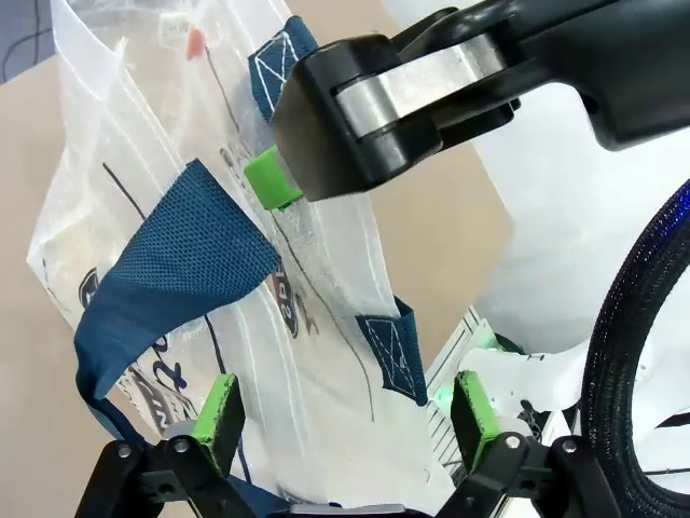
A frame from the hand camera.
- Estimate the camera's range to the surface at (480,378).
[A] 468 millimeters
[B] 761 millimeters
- B
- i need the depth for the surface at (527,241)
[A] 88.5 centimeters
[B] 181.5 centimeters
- A
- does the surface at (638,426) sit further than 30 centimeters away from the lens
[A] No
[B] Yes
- B
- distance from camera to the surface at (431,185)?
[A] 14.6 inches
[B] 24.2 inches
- B
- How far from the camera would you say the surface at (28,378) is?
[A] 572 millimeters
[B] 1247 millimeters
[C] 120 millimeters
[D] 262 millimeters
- D
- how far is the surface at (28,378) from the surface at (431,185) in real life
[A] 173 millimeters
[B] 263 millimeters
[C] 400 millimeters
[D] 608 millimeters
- D
